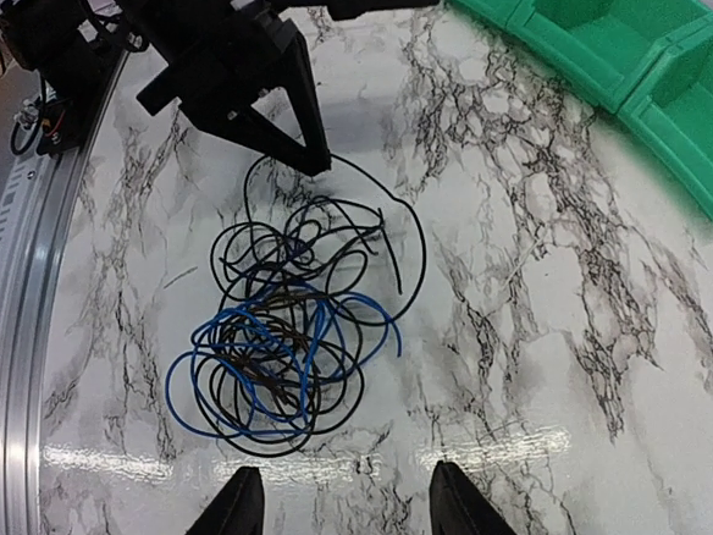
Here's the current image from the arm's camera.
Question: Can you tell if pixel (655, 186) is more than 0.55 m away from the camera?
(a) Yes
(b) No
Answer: (b)

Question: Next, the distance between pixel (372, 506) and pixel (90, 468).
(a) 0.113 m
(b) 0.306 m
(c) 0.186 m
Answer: (c)

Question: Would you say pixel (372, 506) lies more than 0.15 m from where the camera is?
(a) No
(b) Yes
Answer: (b)

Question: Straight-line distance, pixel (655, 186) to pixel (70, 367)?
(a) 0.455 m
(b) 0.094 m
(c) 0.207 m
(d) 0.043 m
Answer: (a)

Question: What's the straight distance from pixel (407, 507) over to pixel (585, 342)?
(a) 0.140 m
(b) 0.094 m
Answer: (a)

